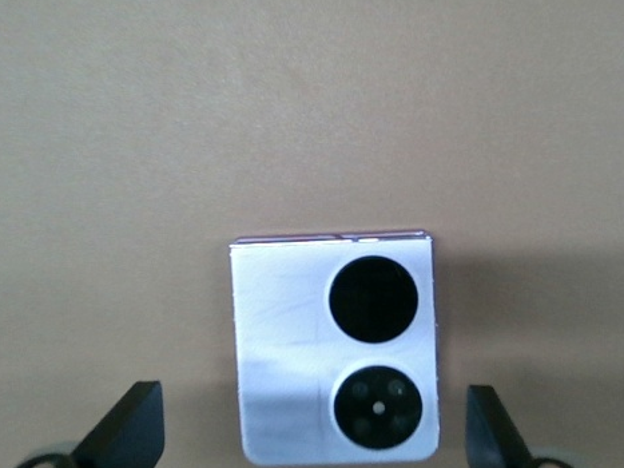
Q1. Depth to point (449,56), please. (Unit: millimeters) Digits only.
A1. 195

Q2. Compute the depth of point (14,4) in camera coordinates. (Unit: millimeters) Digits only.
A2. 211

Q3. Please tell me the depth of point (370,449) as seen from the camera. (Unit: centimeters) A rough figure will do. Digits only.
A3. 18

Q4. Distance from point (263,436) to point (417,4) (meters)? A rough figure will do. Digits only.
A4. 0.17

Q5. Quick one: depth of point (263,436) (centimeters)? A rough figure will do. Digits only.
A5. 19

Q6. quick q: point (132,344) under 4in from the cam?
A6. Nope

